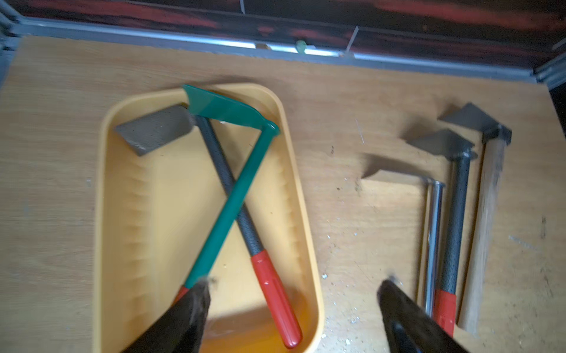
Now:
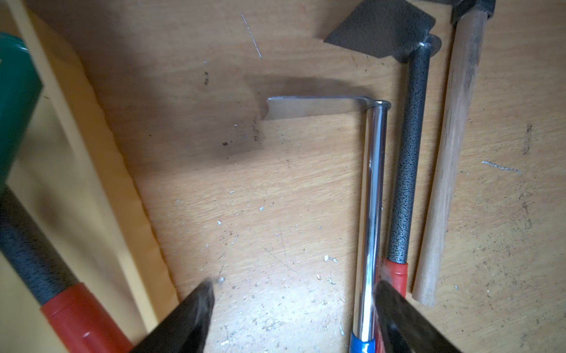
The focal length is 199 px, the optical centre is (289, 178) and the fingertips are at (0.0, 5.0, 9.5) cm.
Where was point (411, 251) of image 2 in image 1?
[457, 290]
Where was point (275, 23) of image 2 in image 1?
[373, 126]
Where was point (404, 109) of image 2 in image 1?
[452, 189]
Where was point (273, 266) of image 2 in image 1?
[359, 276]
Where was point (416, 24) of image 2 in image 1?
[462, 144]
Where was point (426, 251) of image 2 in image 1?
[469, 291]
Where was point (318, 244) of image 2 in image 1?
[390, 268]
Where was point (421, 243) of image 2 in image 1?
[464, 286]
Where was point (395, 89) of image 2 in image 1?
[446, 176]
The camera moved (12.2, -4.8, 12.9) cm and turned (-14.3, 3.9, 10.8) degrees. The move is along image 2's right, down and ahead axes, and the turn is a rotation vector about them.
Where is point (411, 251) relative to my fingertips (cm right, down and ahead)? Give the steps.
In image 1: (457, 290)
Lens distortion: small
With the camera's turn undone = (457, 290) rotated by (14.3, -3.9, -10.8) degrees = (434, 201)
Shift in y = 201 - 251 = -50 px
Pixels from centre = 201 - 178 = 23 px
Depth = (focal length * move down - pixels from centre * move ahead) / shift = (199 * (-4.8) - 23 * 12.9) / (-50) = (-955.2 - 296.7) / (-50) = -1251.9 / (-50) = 25.0 cm
Right of the camera: about 15.3 cm
Down from the camera: about 8.7 cm
From the fingertips = (right, down, depth) - fingertips = (15.3, 8.7, 25.0) - (0.0, 5.0, 9.5) = (15.3, 3.7, 15.5) cm
If I closed now, would that point be between the fingertips? no
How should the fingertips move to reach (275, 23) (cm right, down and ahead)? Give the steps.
In image 1: (373, 126)
Lens distortion: small
With the camera's turn undone = (373, 126) rotated by (14.3, -3.9, -10.8) degrees = (349, 55)
Shift in x = 349 - 275 = 74 px
Pixels from centre = 349 - 289 = 60 px
Depth = (focal length * move right - pixels from centre * move ahead) / shift = (199 * 12.2 - 60 * 12.9) / 74 = (2427.8 - 774) / 74 = 1653.8 / 74 = 22.3 cm
Right of the camera: about -1.6 cm
Down from the camera: about -16.4 cm
From the fingertips = (right, down, depth) - fingertips = (-1.6, -16.4, 22.3) - (0.0, 5.0, 9.5) = (-1.6, -21.4, 12.8) cm
If I closed now, would that point be between the fingertips? no
